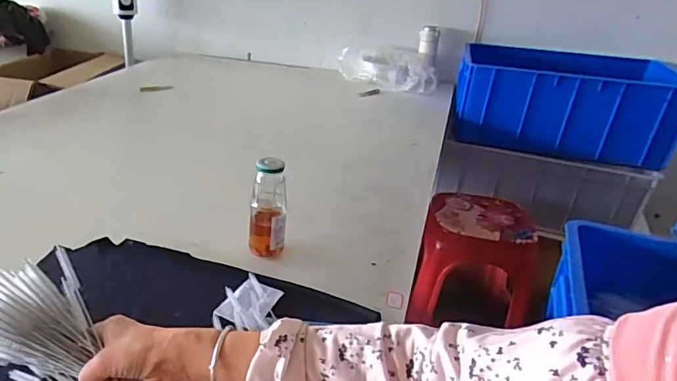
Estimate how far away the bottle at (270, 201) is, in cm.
80.5
